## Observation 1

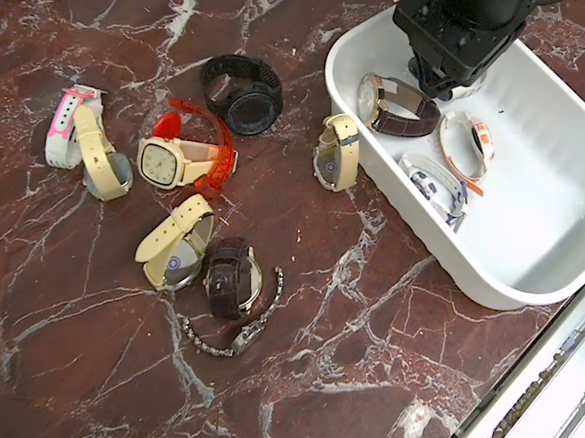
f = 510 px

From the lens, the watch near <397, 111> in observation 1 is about 18 in away.
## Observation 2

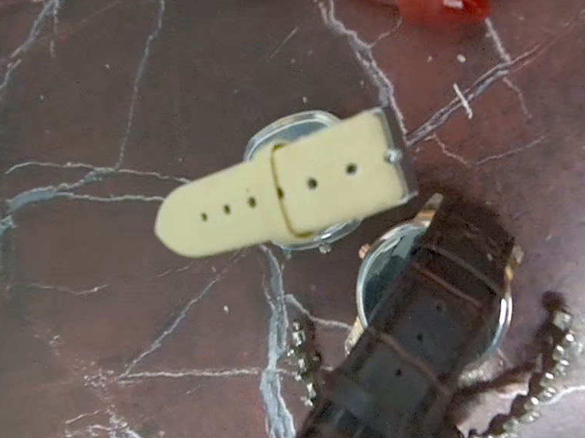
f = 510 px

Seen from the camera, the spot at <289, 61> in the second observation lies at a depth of 6 in.
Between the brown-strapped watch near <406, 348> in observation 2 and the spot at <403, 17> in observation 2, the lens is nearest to the brown-strapped watch near <406, 348> in observation 2.
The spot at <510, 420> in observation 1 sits 14 in from the camera.
